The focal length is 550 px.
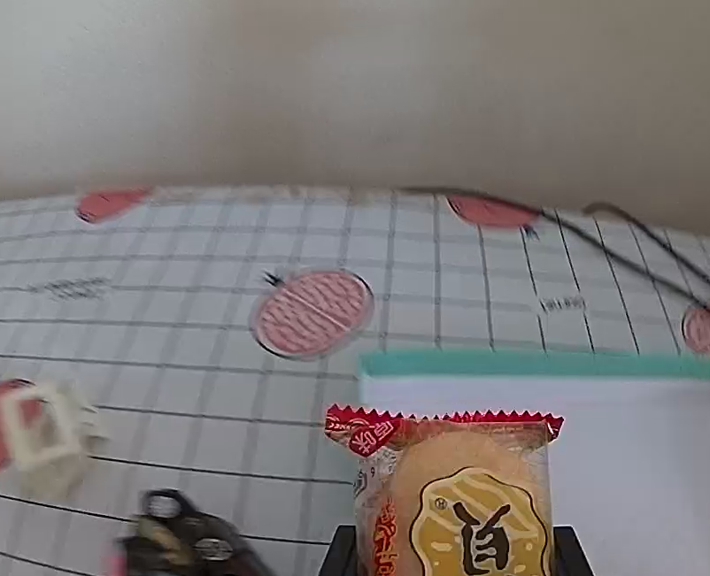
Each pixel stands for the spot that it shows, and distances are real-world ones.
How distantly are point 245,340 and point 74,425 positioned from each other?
4.05 inches

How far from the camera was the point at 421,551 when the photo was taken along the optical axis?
92 mm

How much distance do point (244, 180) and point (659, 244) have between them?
1.140 ft

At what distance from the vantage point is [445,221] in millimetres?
366

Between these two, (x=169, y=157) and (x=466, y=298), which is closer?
(x=466, y=298)

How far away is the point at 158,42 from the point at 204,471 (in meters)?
0.346

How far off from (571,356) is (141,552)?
0.204 meters

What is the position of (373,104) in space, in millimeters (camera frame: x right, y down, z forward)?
(10, -148, 421)

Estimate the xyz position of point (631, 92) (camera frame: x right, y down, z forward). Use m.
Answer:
(0.207, -0.166, 0.373)

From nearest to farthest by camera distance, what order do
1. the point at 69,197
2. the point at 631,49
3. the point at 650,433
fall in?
the point at 650,433
the point at 631,49
the point at 69,197

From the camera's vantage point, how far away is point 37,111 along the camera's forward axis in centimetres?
44.1

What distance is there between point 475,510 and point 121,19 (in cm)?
45.5

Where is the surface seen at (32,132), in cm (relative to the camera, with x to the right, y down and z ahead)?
(-32.0, -16.8, 45.5)

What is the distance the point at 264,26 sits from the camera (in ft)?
1.268

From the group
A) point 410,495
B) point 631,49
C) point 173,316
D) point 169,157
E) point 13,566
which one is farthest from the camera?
point 169,157

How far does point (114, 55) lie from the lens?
16.01 inches

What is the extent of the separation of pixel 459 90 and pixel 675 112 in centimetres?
17.6

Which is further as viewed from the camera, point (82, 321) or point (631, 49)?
point (631, 49)

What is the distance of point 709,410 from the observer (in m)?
0.243

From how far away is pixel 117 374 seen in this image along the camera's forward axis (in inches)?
10.87

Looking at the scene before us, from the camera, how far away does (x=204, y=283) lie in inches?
12.81

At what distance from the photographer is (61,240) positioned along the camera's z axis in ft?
1.220

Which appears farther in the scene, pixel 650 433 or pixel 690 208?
pixel 690 208
